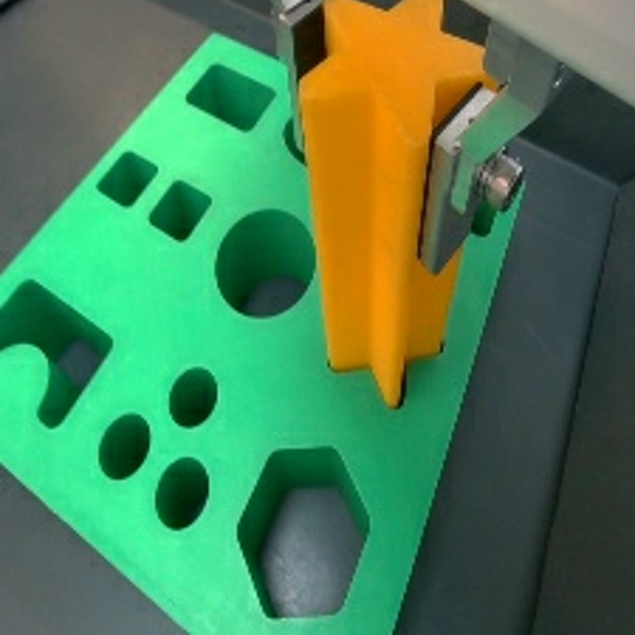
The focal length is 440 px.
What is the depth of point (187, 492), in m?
0.210
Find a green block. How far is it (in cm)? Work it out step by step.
Position in the image: (148, 399)
Endpoints: (45, 226), (435, 475)
Span in pixels = sqrt((435 - 45)**2 + (475 - 226)**2) = 463 px
Actual span ~ 22.8 cm
Depth = focal length * actual span / span in pixels = 440 * 22.8 / 463 = 21.7 cm
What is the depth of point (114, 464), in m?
0.201
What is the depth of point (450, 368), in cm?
21.4
